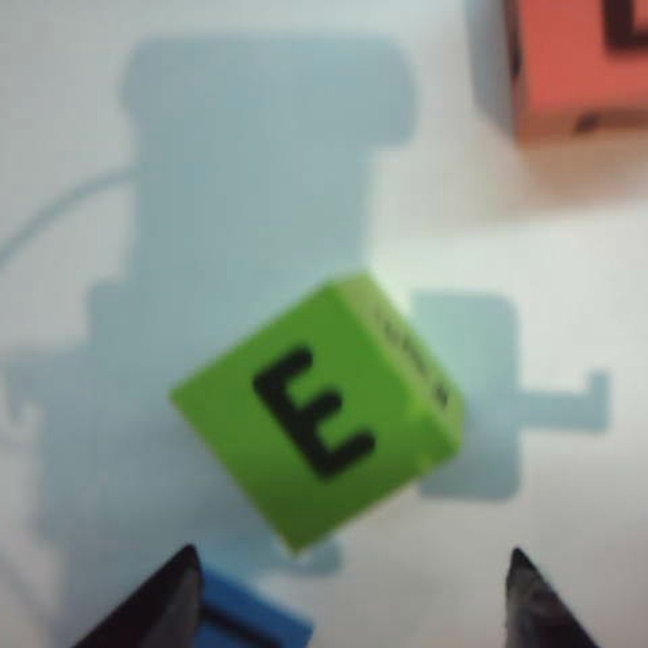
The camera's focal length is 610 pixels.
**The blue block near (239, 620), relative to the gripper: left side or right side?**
left

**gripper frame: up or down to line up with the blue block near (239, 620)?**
down

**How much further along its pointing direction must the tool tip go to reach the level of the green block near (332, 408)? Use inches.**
1.9 inches

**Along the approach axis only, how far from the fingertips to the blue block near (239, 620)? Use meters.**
0.055 meters

